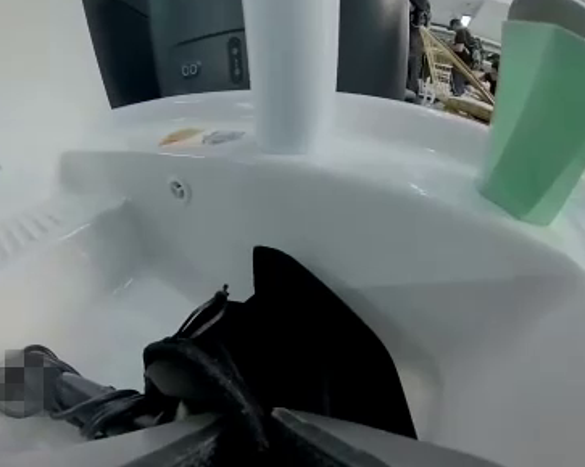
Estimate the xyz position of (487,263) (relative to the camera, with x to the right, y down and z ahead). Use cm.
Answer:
(10.5, 1.1, 11.5)

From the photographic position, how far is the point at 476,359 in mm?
127

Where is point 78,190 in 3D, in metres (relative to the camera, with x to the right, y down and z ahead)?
(-0.299, -0.076, 0.277)

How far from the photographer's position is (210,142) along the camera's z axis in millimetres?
200

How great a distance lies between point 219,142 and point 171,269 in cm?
14.8

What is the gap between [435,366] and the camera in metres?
0.147

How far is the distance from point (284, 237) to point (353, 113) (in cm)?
11.8

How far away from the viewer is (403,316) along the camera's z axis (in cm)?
15.0

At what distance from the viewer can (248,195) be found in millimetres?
174

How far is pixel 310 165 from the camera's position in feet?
0.491

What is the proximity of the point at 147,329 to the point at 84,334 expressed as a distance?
0.256ft

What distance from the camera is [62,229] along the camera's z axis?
0.197 m

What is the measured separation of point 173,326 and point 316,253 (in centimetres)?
16.6

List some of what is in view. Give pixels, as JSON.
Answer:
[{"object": "soft black bag", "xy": [321, 342]}]

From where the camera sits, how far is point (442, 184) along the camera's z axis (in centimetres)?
13.6

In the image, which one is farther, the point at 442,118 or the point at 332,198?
the point at 442,118

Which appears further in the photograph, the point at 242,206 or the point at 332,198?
the point at 242,206

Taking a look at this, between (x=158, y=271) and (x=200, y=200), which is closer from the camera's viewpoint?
(x=200, y=200)
